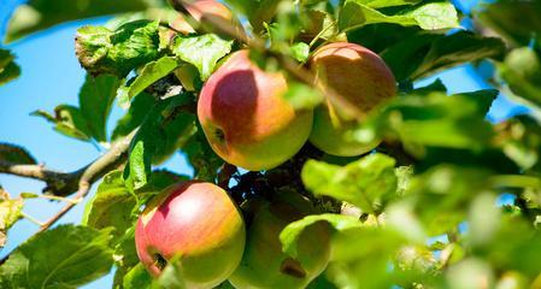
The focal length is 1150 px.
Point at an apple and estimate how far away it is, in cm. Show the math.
Location: (251, 116)
Edge pixels: (215, 72), (287, 159)
Size in pixels = √((287 - 215)² + (159 - 72)²) = 113 px
Physical size ≈ 7.4 cm
Depth = focal length × physical size / size in pixels = 1150 × 7.4 / 113 = 75.3 cm
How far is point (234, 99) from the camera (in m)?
0.753
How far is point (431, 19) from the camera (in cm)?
80.9
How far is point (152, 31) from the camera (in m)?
0.815
